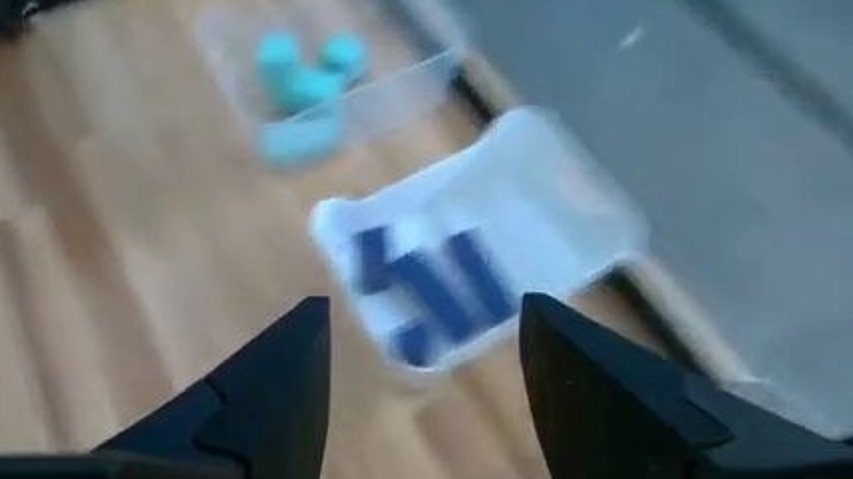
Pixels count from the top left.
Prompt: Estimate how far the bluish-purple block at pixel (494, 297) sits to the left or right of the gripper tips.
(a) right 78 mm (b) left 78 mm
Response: (a)

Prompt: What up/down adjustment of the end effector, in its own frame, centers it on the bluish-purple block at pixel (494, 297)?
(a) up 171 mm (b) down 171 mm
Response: (b)

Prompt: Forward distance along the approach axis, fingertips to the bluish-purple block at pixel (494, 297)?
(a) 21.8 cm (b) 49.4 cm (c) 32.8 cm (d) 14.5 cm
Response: (c)

